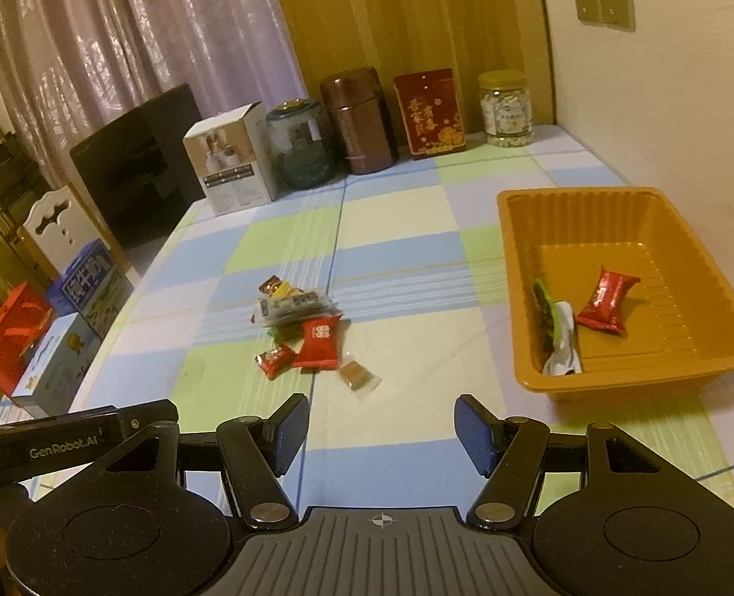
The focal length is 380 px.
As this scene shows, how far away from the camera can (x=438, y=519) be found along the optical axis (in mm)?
55

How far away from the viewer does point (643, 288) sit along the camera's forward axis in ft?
1.11

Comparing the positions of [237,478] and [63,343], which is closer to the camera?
[237,478]

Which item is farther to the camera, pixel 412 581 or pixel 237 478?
pixel 237 478

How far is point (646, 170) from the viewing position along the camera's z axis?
16.86 inches

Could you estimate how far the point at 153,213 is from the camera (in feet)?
3.13

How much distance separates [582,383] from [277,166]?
2.213 ft

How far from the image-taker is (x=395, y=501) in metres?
0.26

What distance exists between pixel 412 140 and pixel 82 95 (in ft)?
5.84

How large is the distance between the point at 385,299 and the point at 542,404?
0.700ft

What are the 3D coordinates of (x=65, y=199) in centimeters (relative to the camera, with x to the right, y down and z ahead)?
(-127.2, -42.5, 121.5)

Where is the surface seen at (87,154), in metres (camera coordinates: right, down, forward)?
(-0.793, -0.412, 0.822)

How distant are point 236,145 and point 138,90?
1.25m

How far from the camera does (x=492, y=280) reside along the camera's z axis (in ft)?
1.36

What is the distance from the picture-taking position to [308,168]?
699 millimetres

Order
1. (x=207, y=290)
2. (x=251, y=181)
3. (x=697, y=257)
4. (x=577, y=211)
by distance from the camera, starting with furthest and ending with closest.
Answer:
(x=251, y=181) > (x=207, y=290) > (x=577, y=211) > (x=697, y=257)

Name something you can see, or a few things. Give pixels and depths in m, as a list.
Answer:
- orange tray (634, 381): 0.206 m
- red packet (606, 300): 0.309 m
- green-and-white wrapper (563, 331): 0.301 m

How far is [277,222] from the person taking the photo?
65.4 cm
